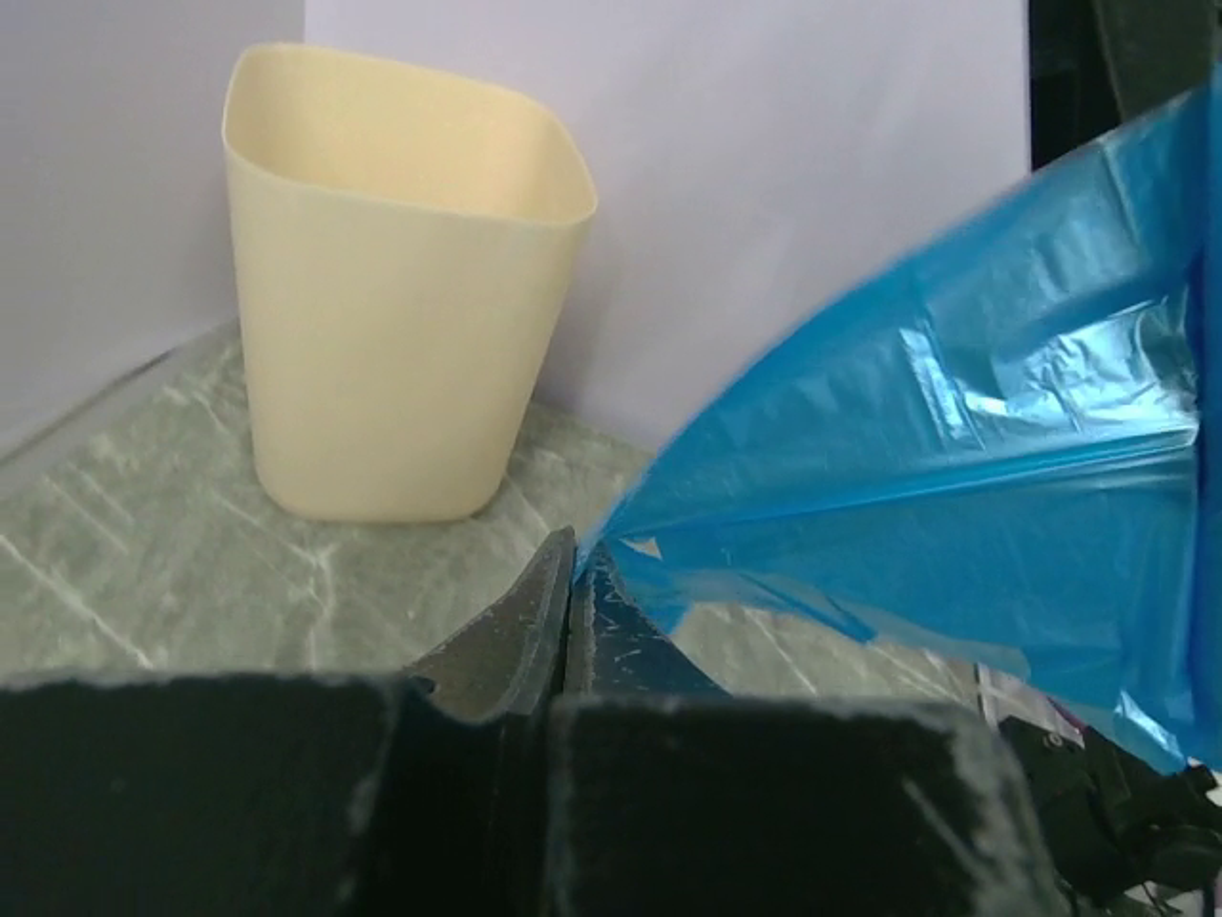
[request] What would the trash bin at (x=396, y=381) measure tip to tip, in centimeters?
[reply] 31.8 centimeters
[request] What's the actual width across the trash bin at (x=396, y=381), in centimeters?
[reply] 18.4 centimeters
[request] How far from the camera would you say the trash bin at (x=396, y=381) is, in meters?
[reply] 0.453 meters
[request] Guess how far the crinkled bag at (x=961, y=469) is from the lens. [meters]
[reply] 0.126 meters
